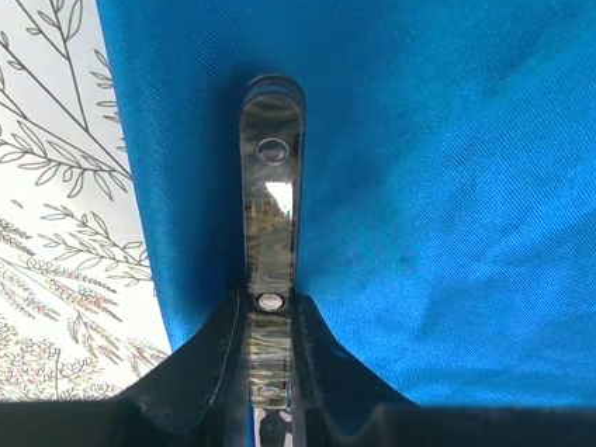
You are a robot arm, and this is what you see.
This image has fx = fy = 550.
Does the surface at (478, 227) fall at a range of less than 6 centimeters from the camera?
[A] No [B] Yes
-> [A] No
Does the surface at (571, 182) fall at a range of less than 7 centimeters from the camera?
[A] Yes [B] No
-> [B] No
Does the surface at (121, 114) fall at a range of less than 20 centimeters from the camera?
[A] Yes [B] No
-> [A] Yes
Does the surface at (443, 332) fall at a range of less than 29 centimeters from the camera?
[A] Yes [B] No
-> [A] Yes
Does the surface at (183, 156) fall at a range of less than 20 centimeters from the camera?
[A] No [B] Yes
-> [B] Yes
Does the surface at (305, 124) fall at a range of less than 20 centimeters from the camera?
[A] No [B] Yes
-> [B] Yes
